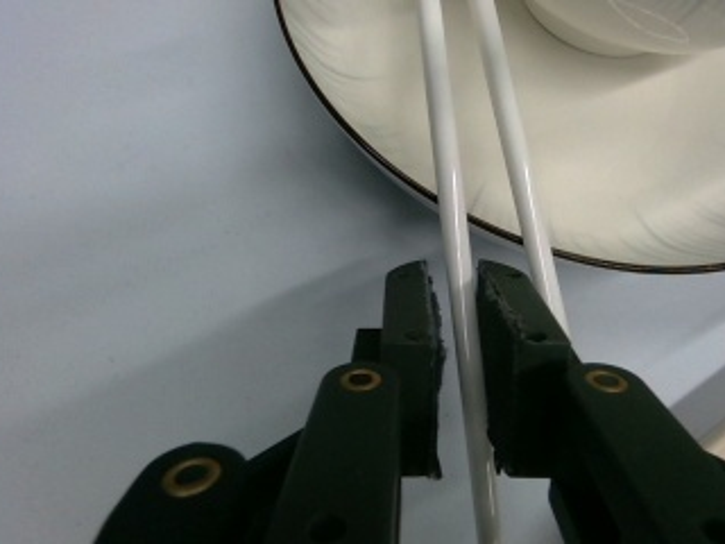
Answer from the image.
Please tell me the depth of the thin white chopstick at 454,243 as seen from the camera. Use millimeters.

I'd estimate 96 mm.

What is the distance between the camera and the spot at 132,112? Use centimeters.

Approximately 14.8 cm.

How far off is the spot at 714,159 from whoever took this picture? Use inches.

It's roughly 5.5 in from the lens.

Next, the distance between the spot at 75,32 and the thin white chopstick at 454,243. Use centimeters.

Roughly 13.7 cm.

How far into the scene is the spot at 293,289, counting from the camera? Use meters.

0.132 m or so.

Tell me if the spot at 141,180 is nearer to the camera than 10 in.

Yes

